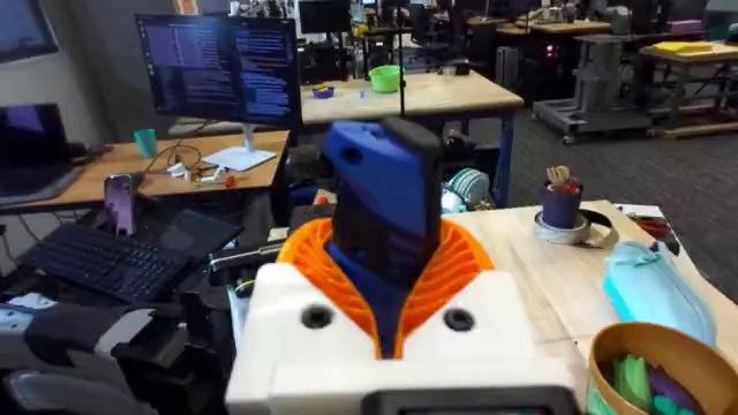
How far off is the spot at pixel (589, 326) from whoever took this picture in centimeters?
About 55.1 cm
